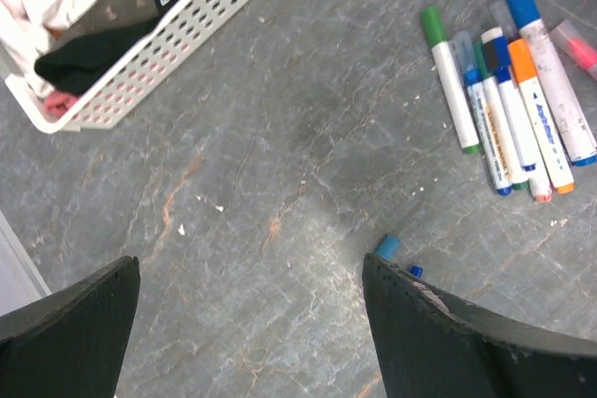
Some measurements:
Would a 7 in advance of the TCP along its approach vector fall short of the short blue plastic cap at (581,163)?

Nope

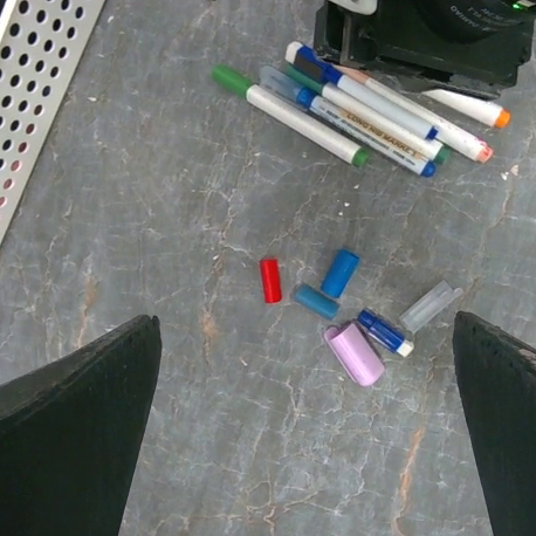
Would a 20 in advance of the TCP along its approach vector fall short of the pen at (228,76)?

Nope

